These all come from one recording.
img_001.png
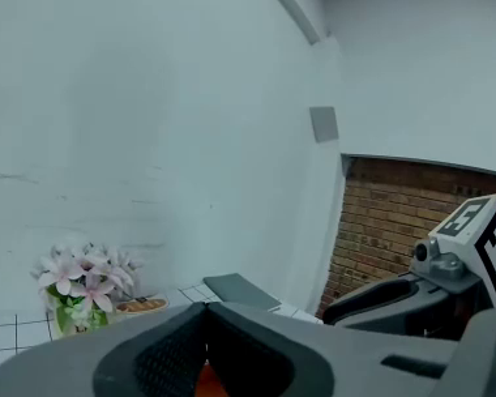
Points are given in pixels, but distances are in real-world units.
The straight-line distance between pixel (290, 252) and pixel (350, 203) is 540 millimeters.
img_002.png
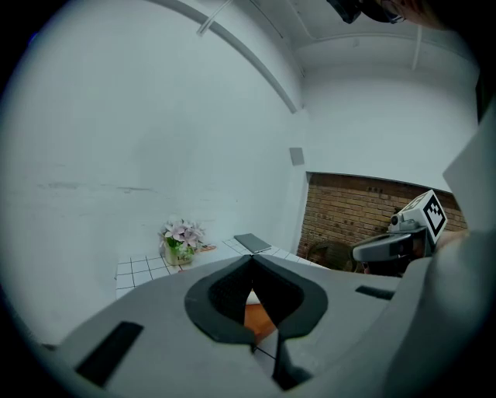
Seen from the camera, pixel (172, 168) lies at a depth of 443 millimeters.
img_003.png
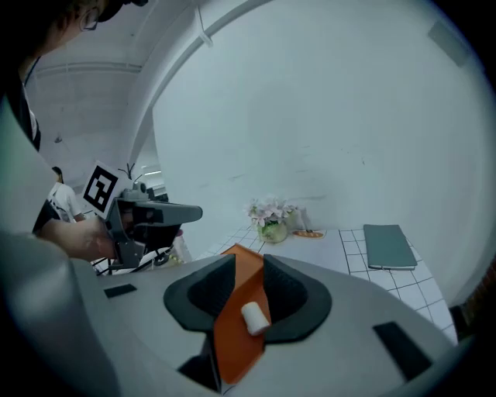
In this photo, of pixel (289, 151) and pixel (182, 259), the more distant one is pixel (182, 259).
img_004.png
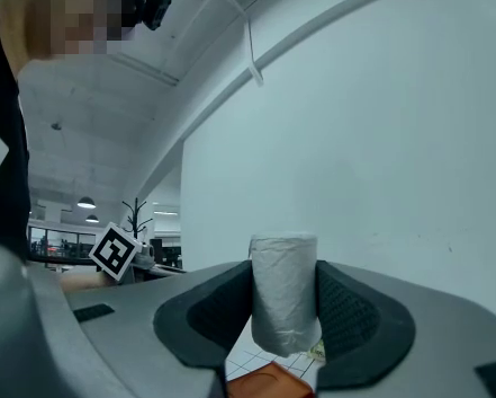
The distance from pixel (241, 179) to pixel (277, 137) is 285 millimeters.
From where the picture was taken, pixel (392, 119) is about 368 millimeters away.
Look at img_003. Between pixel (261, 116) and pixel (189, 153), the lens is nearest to pixel (261, 116).
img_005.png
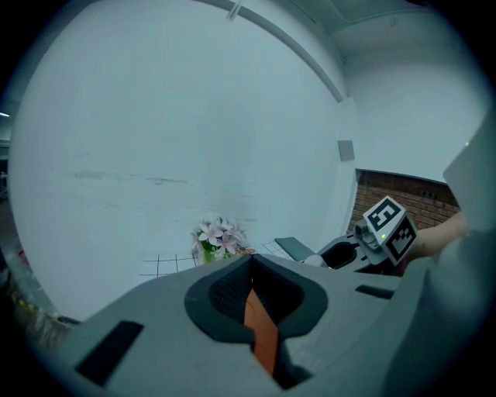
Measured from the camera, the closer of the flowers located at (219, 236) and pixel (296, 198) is the flowers located at (219, 236).
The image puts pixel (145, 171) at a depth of 303 millimeters.
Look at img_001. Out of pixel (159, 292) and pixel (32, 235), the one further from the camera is pixel (159, 292).
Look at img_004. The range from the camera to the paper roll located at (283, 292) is 100 millimeters.
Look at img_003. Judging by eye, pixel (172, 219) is 155 millimeters from the camera.
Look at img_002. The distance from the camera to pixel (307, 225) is 1390 millimeters.
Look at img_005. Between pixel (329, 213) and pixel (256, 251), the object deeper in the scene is pixel (329, 213).
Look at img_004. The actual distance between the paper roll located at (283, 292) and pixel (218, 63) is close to 1717 millimeters.
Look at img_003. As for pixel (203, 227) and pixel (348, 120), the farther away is pixel (203, 227).
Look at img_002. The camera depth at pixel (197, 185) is 543 millimeters.
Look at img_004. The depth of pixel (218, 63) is 1252 millimeters.
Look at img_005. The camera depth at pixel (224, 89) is 365 millimeters.
